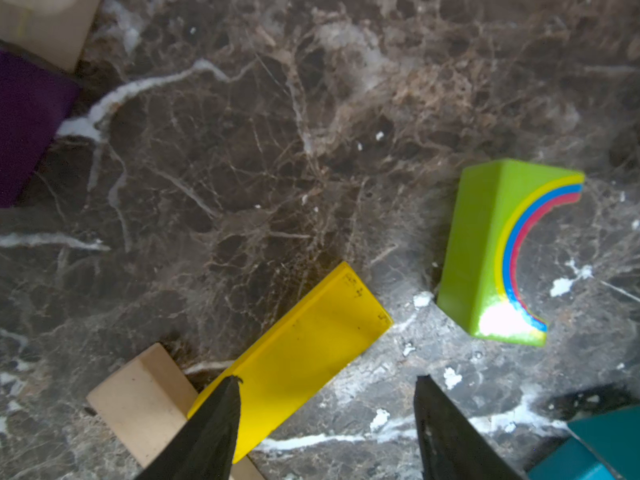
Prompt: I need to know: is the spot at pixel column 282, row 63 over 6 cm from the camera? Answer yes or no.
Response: Yes.

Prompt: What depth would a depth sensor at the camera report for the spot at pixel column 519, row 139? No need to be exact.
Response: 11 cm.

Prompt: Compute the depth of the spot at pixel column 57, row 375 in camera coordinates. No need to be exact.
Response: 13 cm.

